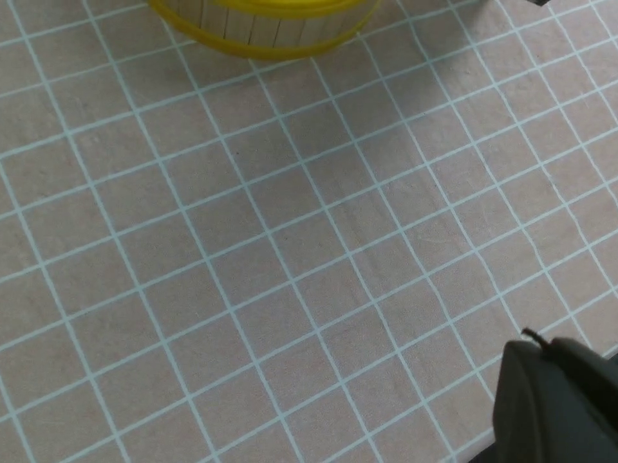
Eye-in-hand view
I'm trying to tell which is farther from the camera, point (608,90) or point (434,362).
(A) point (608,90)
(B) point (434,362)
A
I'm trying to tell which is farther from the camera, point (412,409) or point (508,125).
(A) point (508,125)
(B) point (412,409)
A
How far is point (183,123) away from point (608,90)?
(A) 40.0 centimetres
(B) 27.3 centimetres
A
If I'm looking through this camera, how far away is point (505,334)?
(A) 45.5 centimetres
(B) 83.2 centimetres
A
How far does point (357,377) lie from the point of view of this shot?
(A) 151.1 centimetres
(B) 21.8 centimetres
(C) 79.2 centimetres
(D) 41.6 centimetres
D
